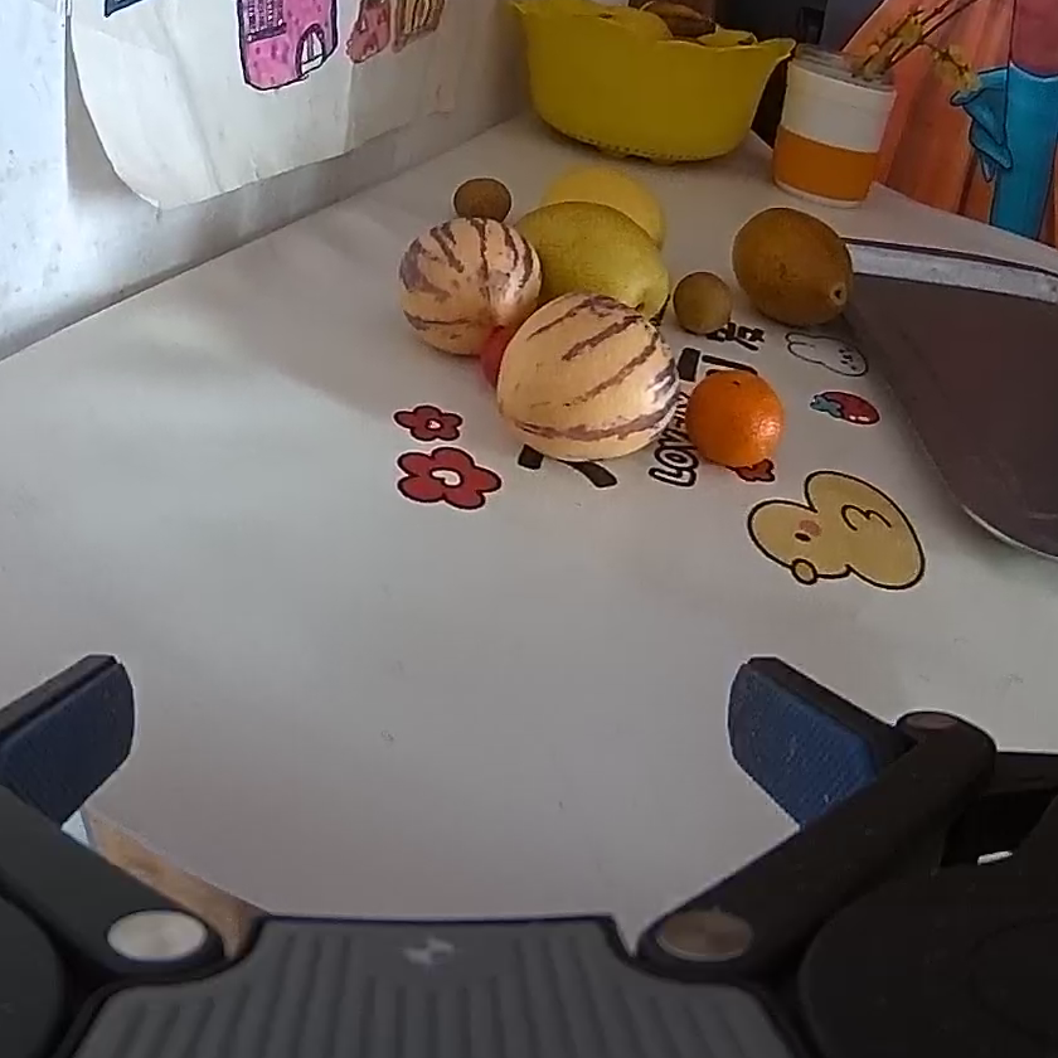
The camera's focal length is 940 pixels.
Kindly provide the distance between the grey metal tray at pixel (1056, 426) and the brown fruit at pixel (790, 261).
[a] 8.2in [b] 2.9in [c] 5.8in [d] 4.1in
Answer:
[c]
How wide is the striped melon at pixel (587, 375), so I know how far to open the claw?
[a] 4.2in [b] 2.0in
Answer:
[b]
